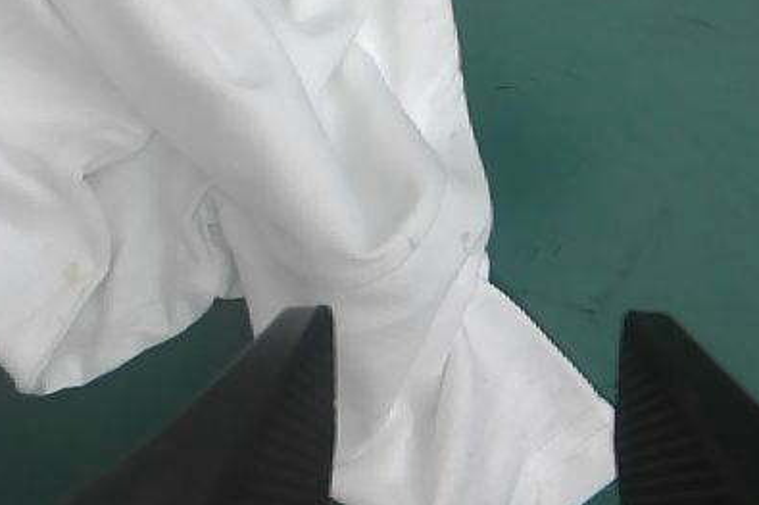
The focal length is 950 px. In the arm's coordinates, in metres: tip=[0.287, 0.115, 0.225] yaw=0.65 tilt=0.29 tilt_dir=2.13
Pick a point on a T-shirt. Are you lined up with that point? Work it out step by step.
T-shirt: at (452, 463)
Spot straight below the gripper: (456, 215)
Error right in the picture ≈ 0.000 m
Error up in the picture ≈ -0.064 m
Picture right, in the arm's axes = (cos(yaw), sin(yaw)) = (cos(0.65), sin(0.65)) = (0.796, 0.605)
Picture up, in the arm's axes = (-sin(yaw), cos(yaw)) = (-0.605, 0.796)
Move = error right * picture right + error up * picture up = 0.000 * (0.796, 0.605) + (-0.064) * (-0.605, 0.796) = (0.039, -0.051) m
Goal = tip + move = (0.287, 0.115) + (0.039, -0.051) = (0.326, 0.064) m
Distance to move = sqrt(0.039^2 + (-0.051)^2) = 0.064 m
Lined up (within 0.02 m)? 0.064 >= 0.02, so no
